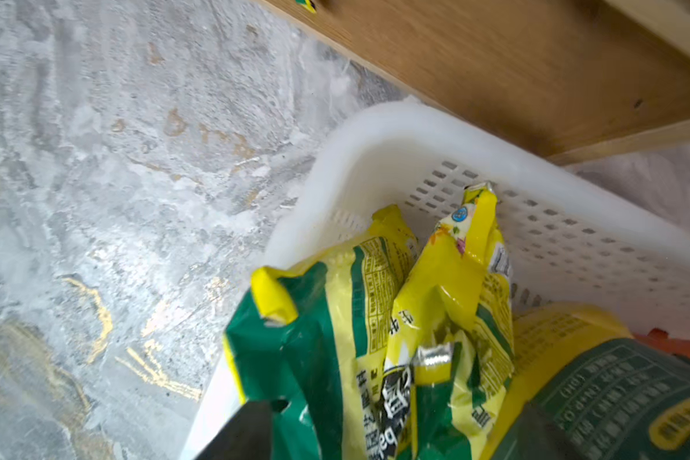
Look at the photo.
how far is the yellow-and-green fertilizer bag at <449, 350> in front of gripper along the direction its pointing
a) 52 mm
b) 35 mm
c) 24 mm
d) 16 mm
a
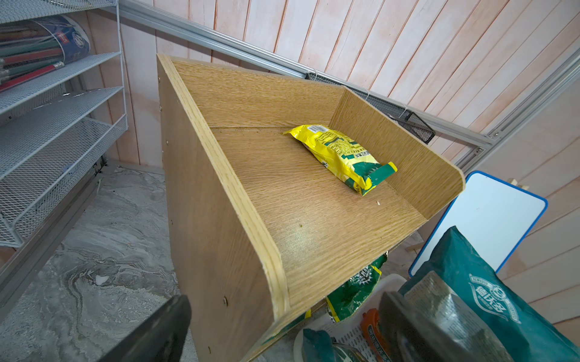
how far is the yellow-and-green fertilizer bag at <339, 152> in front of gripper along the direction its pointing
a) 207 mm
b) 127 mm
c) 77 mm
a
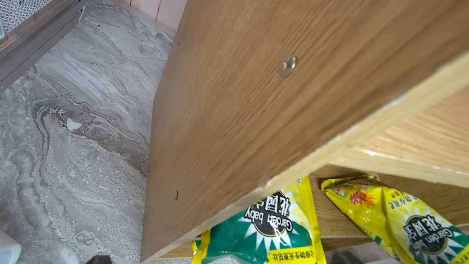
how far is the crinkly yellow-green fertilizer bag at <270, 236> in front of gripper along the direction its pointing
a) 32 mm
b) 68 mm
b
